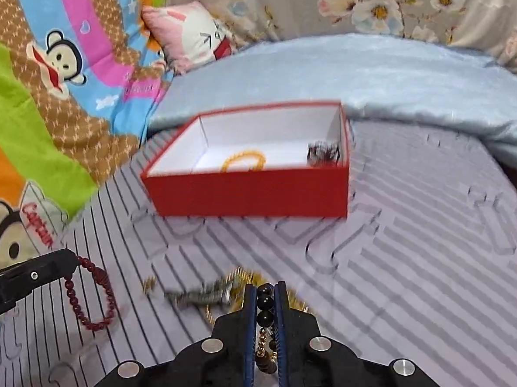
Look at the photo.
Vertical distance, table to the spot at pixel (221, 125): 4 cm
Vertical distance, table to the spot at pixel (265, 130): 2 cm
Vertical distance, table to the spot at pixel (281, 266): 0 cm
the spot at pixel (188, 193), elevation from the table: 4 cm
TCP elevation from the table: 8 cm
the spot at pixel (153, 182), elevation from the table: 6 cm
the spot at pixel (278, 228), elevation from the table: 0 cm
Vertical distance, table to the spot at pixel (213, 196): 3 cm
